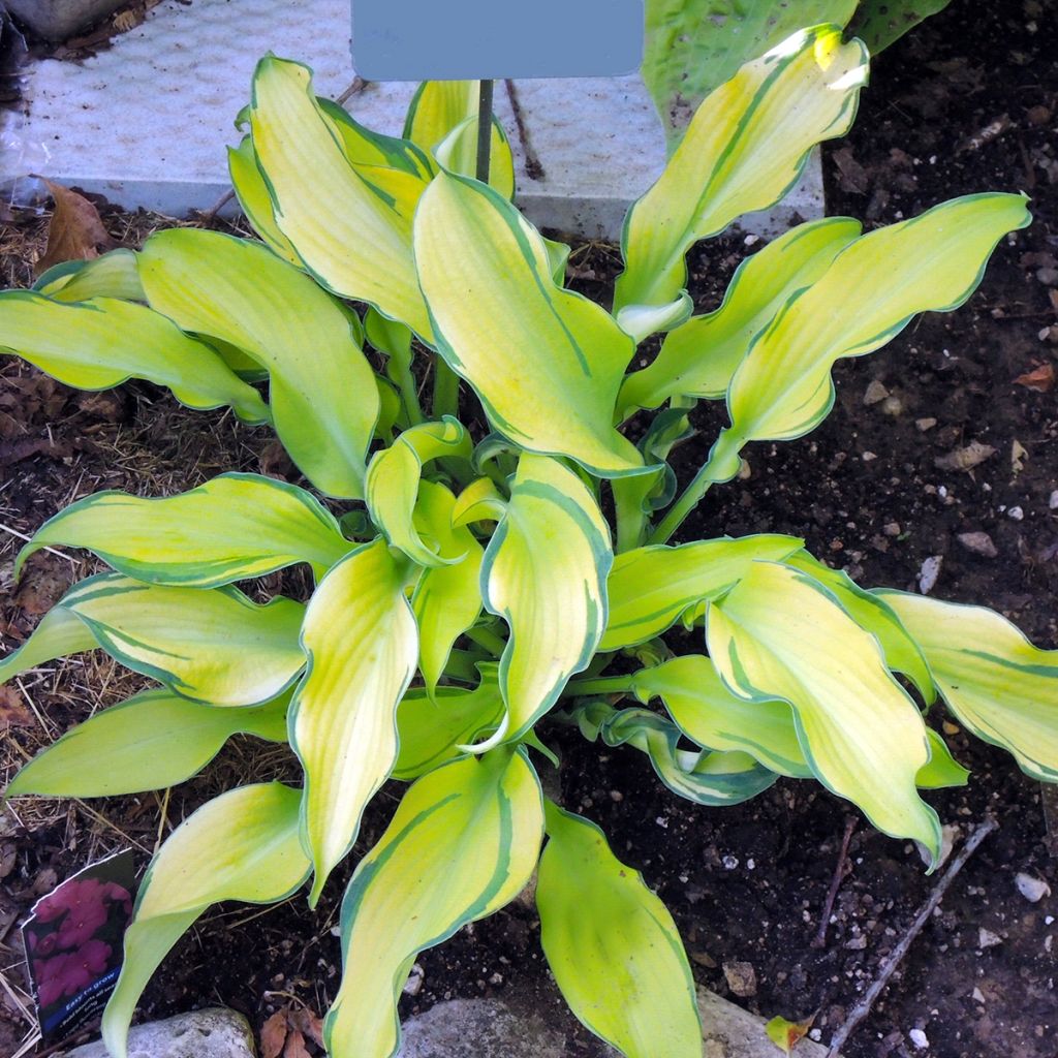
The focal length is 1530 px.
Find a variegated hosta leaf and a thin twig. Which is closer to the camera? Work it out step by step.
Variegated hosta leaf: pixel (350, 697), depth ≈ 60.9 cm
Thin twig: pixel (835, 883), depth ≈ 76.4 cm
Depths: 60.9 < 76.4
Closer: variegated hosta leaf
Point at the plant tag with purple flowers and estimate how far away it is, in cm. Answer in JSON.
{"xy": [80, 943], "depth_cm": 69.3}
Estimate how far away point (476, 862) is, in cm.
64.1
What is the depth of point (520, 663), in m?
0.599
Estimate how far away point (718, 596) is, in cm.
65.1
